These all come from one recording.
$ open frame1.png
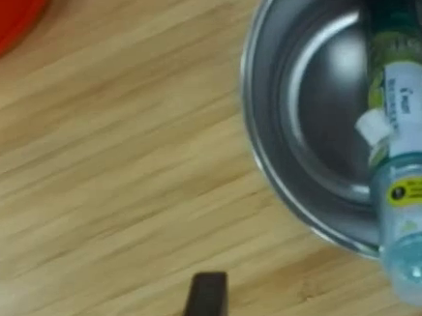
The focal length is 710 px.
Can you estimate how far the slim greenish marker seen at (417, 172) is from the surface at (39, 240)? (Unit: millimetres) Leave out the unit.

170

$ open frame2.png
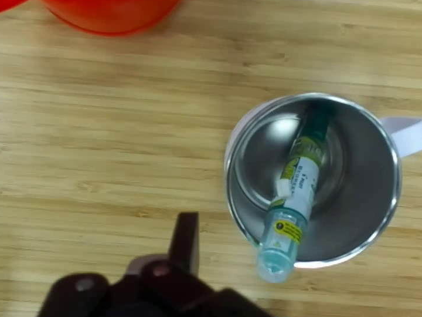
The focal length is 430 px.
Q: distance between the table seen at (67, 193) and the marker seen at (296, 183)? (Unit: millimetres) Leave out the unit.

175

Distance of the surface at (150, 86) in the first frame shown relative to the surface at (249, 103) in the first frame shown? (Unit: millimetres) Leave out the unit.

101

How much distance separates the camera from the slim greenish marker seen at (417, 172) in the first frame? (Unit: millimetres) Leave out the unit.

160

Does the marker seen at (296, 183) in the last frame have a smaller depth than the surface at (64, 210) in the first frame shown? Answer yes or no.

yes

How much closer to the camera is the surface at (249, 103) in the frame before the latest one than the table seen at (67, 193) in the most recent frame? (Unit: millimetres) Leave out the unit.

137

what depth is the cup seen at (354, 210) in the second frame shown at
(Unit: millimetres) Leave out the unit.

243

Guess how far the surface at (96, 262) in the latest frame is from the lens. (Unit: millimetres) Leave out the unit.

322

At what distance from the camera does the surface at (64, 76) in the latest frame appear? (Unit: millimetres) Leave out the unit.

306

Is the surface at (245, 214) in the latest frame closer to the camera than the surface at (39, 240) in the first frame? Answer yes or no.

yes

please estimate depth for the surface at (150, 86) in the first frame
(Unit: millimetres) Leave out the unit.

274

